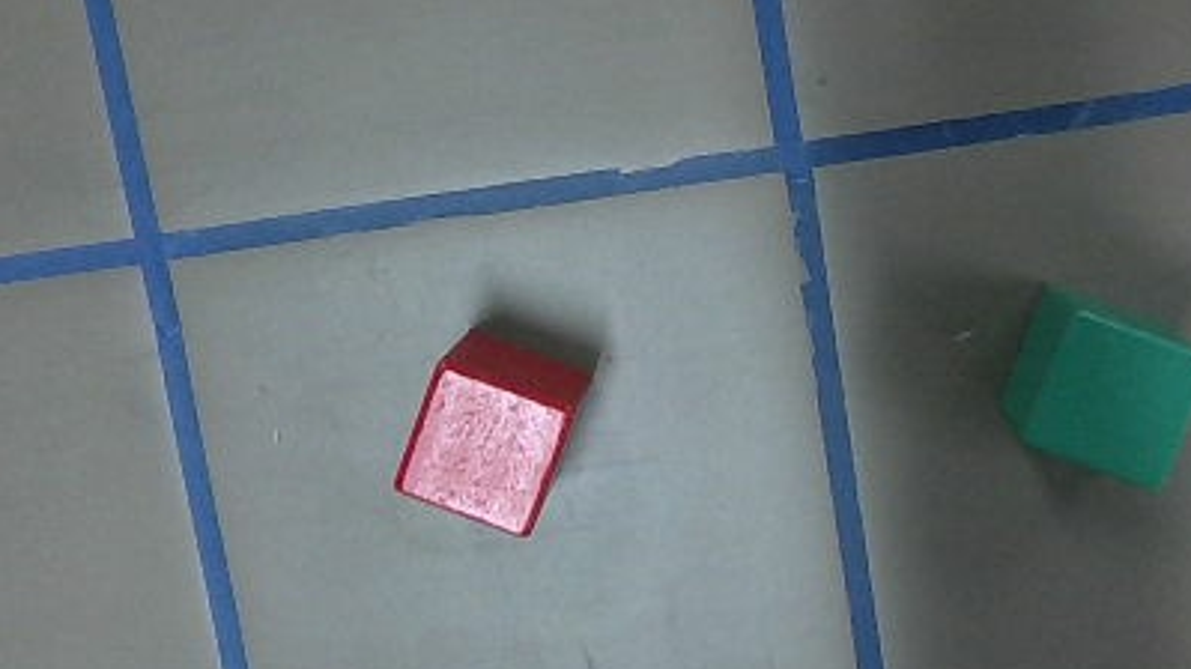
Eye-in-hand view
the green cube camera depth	0.456 m
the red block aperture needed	0.048 m
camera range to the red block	0.470 m
